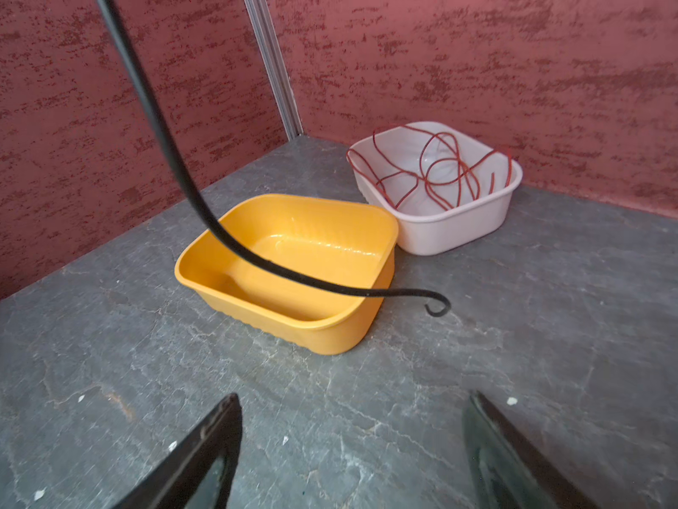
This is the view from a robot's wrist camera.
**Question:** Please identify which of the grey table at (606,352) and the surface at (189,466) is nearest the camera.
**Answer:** I'd say the surface at (189,466).

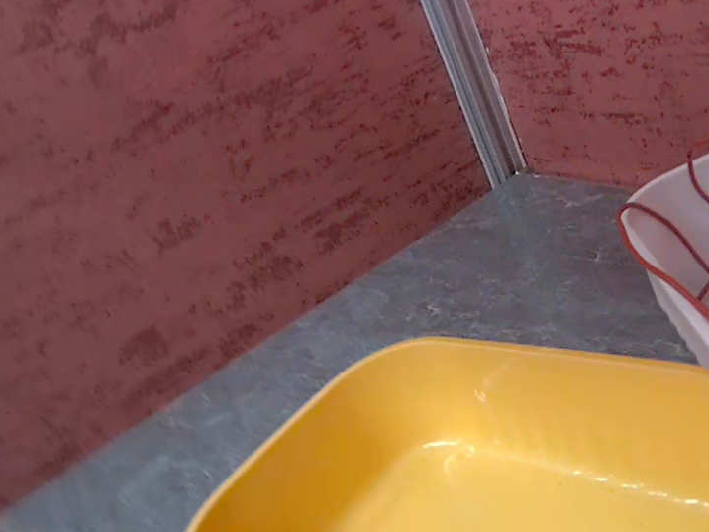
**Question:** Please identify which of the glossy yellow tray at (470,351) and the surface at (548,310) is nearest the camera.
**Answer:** I'd say the glossy yellow tray at (470,351).

